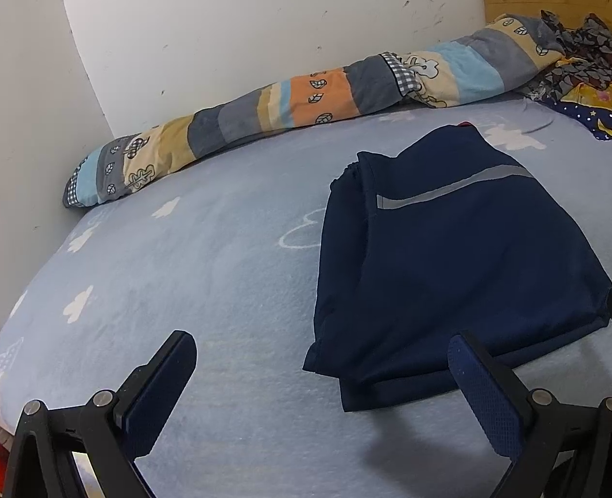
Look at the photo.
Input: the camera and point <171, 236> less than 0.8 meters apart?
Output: yes
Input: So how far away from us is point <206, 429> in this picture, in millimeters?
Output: About 213 millimeters.
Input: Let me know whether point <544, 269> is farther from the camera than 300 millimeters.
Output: no
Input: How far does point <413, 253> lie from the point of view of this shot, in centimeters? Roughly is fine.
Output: I'd estimate 25 centimeters.
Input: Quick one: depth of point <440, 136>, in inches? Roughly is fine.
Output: It's roughly 14 inches from the lens.
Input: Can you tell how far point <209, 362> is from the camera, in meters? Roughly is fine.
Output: About 0.27 meters.
